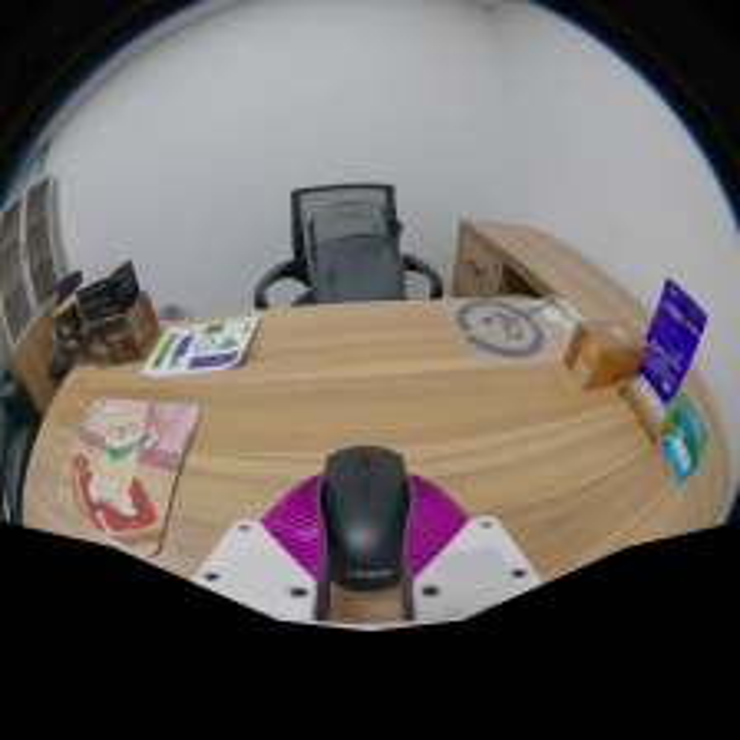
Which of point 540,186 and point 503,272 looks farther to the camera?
point 540,186

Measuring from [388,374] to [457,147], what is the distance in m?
1.438

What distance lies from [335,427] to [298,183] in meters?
1.398

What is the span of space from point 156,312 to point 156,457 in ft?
5.892

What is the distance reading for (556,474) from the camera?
0.806 feet

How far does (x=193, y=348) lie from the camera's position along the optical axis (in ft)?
1.349

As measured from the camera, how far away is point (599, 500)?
210 millimetres

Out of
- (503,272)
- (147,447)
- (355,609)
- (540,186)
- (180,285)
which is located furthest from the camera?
(180,285)

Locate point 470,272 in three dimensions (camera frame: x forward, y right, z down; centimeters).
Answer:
(108.0, 40.6, -39.0)

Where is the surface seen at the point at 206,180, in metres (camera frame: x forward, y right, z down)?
(1.103, -0.883, -1.016)

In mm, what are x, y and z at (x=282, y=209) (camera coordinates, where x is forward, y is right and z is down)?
(1302, -462, -834)

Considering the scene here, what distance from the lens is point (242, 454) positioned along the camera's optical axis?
0.273m

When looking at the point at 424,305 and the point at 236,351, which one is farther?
the point at 424,305

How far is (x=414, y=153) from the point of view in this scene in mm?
1144

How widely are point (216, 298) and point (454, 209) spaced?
1495mm

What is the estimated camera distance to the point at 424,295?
167.8cm

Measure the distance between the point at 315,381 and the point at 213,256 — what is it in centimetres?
150.9

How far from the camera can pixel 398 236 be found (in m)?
0.972

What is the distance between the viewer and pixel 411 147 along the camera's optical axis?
1118 mm

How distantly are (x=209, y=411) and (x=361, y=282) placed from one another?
754 mm

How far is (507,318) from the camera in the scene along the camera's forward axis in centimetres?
46.2

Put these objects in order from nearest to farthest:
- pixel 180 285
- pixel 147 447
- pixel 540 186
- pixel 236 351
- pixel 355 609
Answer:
pixel 355 609 < pixel 147 447 < pixel 236 351 < pixel 540 186 < pixel 180 285

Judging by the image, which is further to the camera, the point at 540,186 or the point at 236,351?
the point at 540,186
